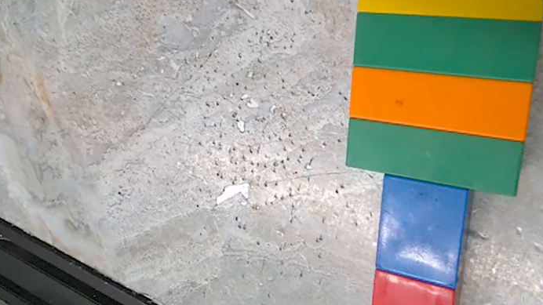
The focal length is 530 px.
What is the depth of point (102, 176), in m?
0.32
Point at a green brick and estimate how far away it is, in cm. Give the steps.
Position in the image: (450, 159)
Edge pixels: (347, 145), (519, 169)
Span in pixels = √((519 - 347)² + (169 - 145)²) = 174 px
Actual span ≈ 6.2 cm
Depth = focal length × actual span / span in pixels = 530 × 6.2 / 174 = 18.9 cm
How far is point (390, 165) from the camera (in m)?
0.21
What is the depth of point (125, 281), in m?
0.33
